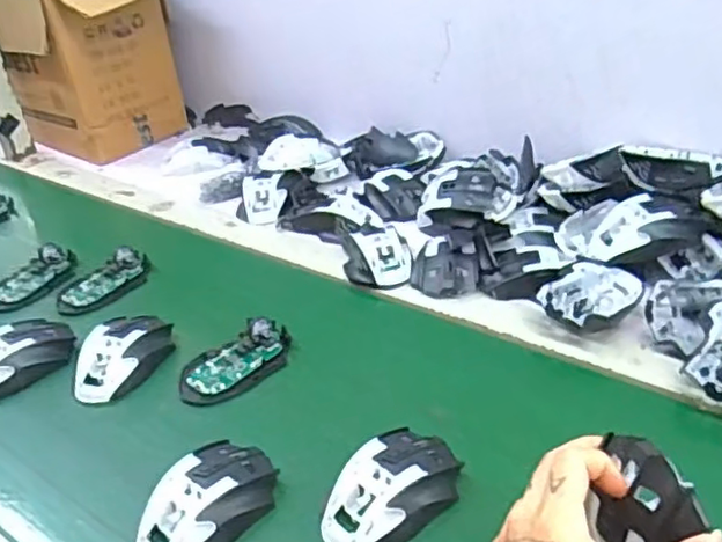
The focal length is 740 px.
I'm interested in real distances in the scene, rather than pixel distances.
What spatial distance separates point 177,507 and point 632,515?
310 mm

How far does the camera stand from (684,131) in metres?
0.801

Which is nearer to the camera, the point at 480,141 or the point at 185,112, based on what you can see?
the point at 480,141

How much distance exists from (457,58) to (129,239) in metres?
0.478

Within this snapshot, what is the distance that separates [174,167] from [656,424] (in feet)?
2.613

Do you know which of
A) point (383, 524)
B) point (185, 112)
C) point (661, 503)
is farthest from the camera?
point (185, 112)

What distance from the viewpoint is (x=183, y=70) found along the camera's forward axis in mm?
1266

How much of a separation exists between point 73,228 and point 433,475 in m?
0.683

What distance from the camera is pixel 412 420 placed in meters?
0.615

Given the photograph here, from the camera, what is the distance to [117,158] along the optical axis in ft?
3.934

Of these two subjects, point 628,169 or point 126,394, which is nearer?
point 126,394

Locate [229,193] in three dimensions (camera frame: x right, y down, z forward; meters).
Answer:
(-0.180, -0.105, 1.016)

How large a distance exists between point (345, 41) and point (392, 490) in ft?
2.386

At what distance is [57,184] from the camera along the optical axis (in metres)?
1.127

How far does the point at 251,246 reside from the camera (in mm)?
914

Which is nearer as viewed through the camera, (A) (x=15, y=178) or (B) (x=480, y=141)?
(B) (x=480, y=141)

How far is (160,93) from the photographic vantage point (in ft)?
3.992

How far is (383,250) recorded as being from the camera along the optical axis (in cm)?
79.7

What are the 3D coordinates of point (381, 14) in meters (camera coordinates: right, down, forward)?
(0.027, -0.338, 0.978)

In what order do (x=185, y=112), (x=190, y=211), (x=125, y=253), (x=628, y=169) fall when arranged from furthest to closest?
(x=185, y=112), (x=190, y=211), (x=125, y=253), (x=628, y=169)

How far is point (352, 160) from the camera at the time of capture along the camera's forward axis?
1030mm

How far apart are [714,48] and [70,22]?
85.2 centimetres

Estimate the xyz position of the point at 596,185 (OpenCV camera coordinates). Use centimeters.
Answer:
(25.1, -9.1, 79.1)
